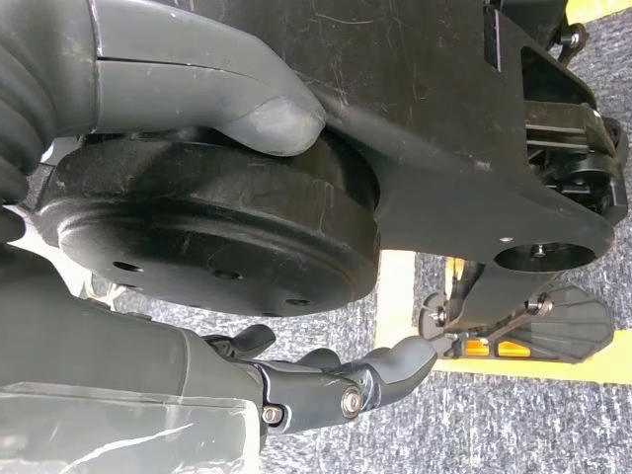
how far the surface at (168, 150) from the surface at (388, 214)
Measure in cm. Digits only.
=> 9.2
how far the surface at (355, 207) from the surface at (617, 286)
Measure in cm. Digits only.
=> 48.8
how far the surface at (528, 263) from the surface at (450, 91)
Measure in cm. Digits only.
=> 12.8
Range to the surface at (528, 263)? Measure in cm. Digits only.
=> 22.8
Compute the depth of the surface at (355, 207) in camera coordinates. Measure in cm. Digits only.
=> 11.8
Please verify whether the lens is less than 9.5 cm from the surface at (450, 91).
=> No.
